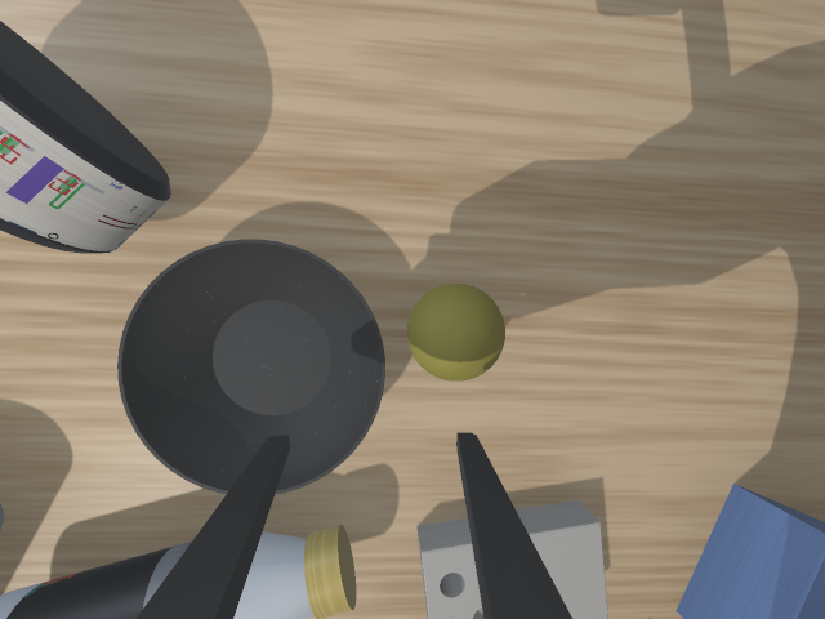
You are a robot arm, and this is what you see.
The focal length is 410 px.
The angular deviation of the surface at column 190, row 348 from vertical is 45°.
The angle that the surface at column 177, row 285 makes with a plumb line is 35°.
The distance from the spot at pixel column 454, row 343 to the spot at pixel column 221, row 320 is 3.9 inches.
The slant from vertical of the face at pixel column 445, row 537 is 0°.
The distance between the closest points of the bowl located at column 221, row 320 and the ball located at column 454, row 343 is 0.5 inches.
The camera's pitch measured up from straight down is 6°.
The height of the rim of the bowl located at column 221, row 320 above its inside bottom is 1.0 inches.
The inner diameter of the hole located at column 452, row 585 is 0.4 inches.
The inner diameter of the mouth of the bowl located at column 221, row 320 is 3.7 inches.
